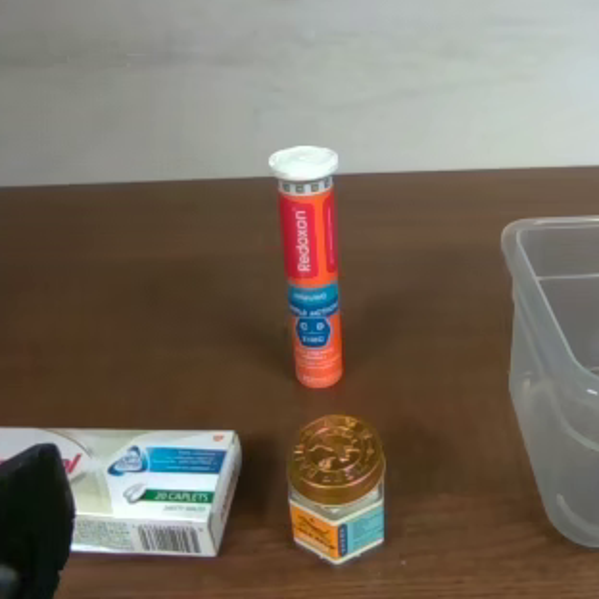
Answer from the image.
the gold embossed lid @ <335, 467> breadth (inches) = 1.5
